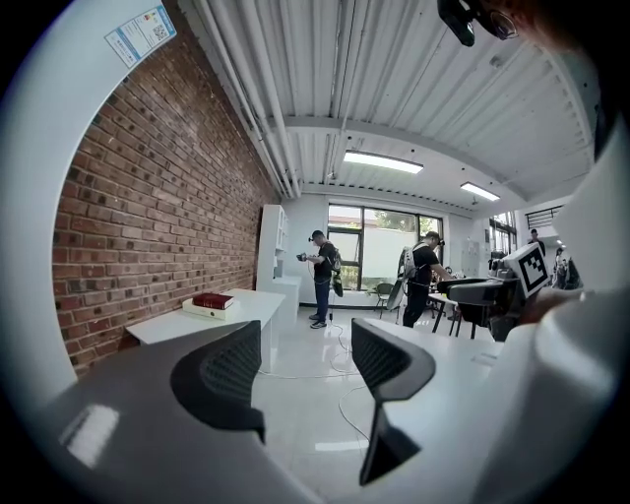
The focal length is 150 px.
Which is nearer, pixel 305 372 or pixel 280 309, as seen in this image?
pixel 305 372

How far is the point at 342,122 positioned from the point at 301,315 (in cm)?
322.4

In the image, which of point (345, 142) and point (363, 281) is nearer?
point (345, 142)

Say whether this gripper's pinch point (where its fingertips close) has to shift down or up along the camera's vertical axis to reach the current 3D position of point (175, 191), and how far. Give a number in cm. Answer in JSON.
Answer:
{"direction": "up", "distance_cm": 40.6}

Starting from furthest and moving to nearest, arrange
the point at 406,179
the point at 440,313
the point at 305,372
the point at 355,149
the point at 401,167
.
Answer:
the point at 406,179
the point at 355,149
the point at 401,167
the point at 440,313
the point at 305,372

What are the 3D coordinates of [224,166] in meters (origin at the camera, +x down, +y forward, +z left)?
(-0.758, 1.162, 0.784)

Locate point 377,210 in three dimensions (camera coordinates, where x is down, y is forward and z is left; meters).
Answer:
(-1.056, 3.778, -1.847)

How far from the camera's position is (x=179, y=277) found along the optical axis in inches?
31.16

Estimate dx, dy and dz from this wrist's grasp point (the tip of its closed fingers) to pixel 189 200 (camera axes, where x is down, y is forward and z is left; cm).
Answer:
(-38.6, 71.9, 83.3)

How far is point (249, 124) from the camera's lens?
1342 mm

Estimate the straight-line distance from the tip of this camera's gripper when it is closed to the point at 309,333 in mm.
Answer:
2333

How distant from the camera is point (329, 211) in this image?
3.748 metres

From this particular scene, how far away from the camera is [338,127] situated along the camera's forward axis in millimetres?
1485

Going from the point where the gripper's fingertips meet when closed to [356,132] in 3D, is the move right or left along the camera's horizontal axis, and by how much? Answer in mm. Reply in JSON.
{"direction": "right", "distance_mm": 573}

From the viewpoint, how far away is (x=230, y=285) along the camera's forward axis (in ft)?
4.871

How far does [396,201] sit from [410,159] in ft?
4.755

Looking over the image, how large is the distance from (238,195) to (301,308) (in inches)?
103.91

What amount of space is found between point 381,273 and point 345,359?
2.738 meters

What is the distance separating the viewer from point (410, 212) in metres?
3.720

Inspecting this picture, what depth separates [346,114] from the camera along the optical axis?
1241 millimetres

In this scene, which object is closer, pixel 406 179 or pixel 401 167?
pixel 401 167

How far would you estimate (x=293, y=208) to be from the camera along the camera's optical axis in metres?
3.481

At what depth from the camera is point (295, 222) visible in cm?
345.5

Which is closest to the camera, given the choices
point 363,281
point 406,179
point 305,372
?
point 305,372

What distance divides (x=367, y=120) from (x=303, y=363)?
3.009 meters

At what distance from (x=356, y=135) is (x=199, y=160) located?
5.790ft

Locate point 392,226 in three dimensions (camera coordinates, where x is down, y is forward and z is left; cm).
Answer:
(-60.2, 375.1, -226.5)
